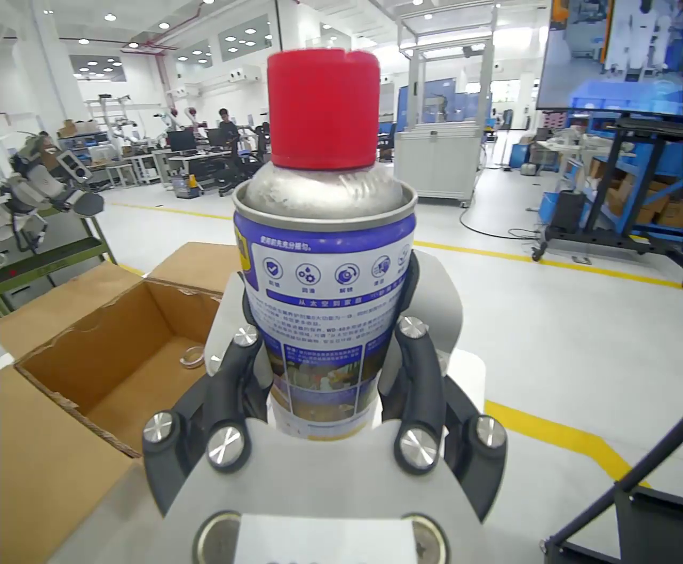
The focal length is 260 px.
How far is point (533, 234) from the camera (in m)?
2.250
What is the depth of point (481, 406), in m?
0.387
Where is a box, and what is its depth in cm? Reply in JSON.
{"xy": [98, 347], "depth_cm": 43.8}
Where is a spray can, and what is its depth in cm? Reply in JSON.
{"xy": [326, 224], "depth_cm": 6.7}
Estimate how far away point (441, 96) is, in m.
2.934
